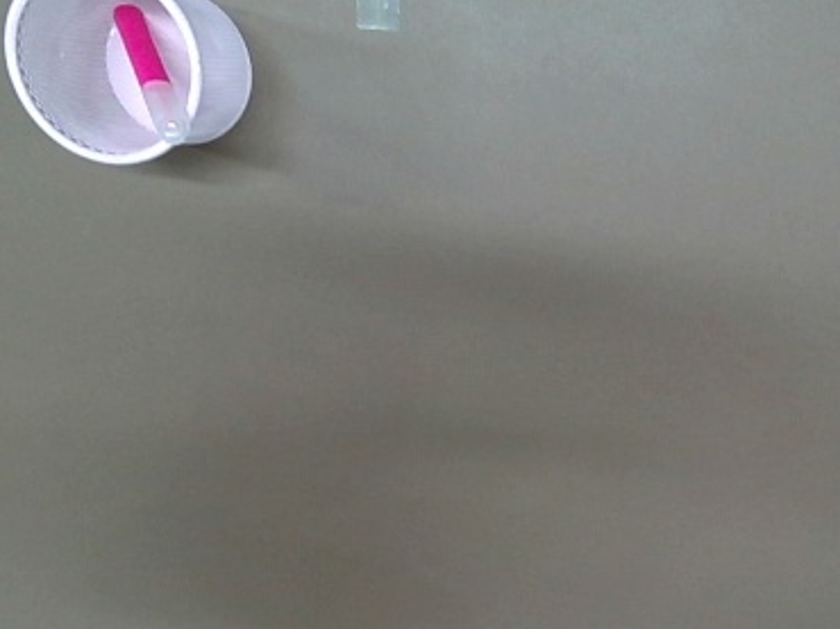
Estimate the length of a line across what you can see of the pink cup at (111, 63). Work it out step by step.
Real size ≈ 12.0 cm
Edges: (7, 18), (238, 118)
Apparent size = √((238 - 7)² + (118 - 18)²) = 252 px
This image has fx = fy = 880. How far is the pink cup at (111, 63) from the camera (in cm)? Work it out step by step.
Distance = focal length · real size / apparent size = 880 · 12.0 / 252 = 41.9 cm
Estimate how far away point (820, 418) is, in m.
0.581
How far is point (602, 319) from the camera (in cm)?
55.6
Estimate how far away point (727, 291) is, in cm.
54.9
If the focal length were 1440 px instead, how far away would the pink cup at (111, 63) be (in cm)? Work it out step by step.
Distance = focal length · real size / apparent size = 1440 · 12.0 / 252 = 68.6 cm
